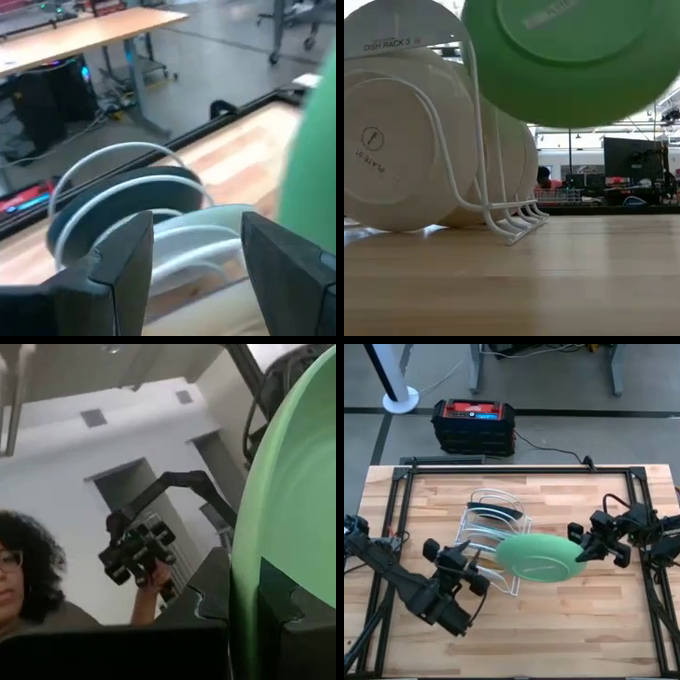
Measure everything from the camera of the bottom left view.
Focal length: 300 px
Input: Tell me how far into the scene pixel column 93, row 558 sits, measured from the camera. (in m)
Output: 3.40
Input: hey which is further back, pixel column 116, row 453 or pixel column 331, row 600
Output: pixel column 116, row 453
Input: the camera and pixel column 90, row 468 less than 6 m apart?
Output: Yep
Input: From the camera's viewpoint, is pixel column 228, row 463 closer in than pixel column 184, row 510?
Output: Nope
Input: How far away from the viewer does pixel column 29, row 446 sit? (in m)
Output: 3.39
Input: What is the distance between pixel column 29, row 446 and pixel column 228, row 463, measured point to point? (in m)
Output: 2.80
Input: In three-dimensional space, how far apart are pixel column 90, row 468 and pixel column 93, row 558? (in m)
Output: 1.03
